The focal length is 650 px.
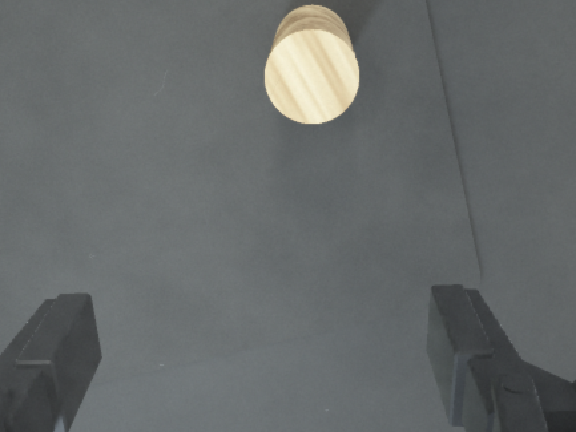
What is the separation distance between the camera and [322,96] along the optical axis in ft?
0.69

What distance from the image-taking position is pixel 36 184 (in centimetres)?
29.6

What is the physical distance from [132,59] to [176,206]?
68mm

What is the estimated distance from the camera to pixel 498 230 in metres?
0.30

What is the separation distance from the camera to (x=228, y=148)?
28.5cm

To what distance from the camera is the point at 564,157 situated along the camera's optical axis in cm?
28.4

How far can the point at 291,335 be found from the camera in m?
0.33

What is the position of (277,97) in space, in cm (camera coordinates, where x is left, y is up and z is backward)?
(0.3, 3.8, -21.0)

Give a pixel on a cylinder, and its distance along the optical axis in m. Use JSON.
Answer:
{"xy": [311, 65], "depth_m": 0.206}

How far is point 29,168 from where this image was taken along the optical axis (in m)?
0.29

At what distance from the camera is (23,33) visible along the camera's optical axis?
268 mm

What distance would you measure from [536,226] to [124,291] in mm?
198

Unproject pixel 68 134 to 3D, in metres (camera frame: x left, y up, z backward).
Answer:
(0.096, 0.036, -0.285)

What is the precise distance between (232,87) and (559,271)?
177 mm

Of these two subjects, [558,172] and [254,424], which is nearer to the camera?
[558,172]

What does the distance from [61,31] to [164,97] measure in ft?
0.16
